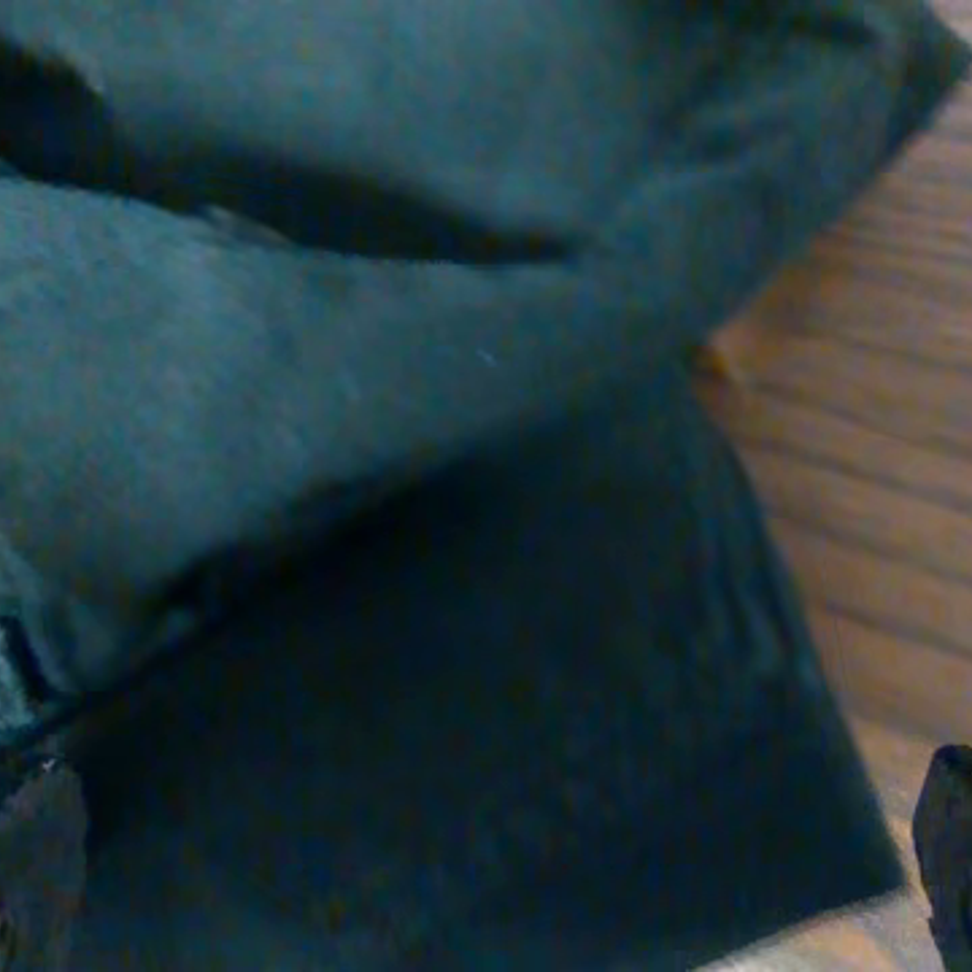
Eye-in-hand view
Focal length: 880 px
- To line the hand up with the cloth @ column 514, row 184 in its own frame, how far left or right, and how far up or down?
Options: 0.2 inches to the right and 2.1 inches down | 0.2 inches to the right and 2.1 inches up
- 0.2 inches to the right and 2.1 inches up
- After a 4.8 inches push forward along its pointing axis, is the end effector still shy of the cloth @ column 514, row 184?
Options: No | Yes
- No
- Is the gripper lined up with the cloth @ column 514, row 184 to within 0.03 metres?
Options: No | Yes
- No
